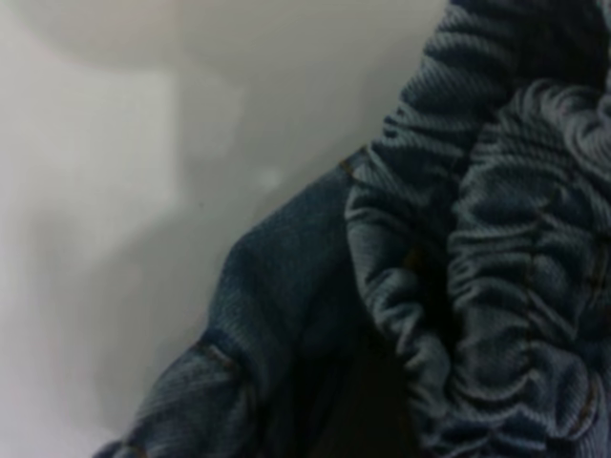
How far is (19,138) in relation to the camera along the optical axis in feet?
0.445

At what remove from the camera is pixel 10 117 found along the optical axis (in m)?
0.134

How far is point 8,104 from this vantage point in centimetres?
13.3

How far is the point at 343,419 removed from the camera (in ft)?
0.297

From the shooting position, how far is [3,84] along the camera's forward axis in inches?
5.20

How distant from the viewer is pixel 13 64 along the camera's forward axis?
0.433ft

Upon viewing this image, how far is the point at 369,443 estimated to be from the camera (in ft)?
0.272

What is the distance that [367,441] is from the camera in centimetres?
8.4
